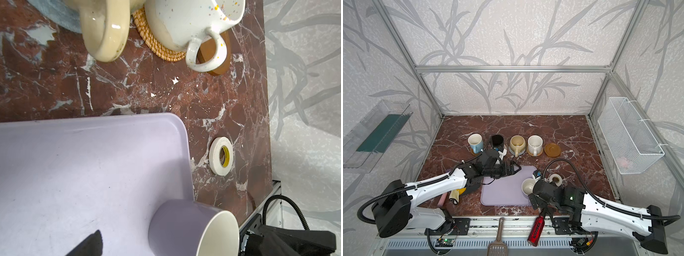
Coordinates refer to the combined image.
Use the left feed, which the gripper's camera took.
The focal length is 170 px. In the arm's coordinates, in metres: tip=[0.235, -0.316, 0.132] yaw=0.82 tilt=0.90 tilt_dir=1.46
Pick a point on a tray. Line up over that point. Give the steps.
Tray: at (47, 167)
Where the gripper would land: (100, 200)
Offset right in the picture ≈ -0.044 m
Offset up in the picture ≈ 0.035 m
Picture right, in the arm's axes = (cos(yaw), sin(yaw)) = (cos(0.82), sin(0.82)) = (0.682, 0.731)
Picture up, in the arm's axes = (-sin(yaw), cos(yaw)) = (-0.731, 0.682)
Move = offset right × picture right + offset up × picture up = -0.044 × (0.682, 0.731) + 0.035 × (-0.731, 0.682) = (-0.056, -0.008) m
New position = tip + move = (0.235, -0.316) + (-0.056, -0.008) = (0.179, -0.324) m
Distance to move = √((-0.056)² + (-0.008)²) = 0.057 m
Lined up before moving (within 0.02 m)? 0.057 ≥ 0.02, so no
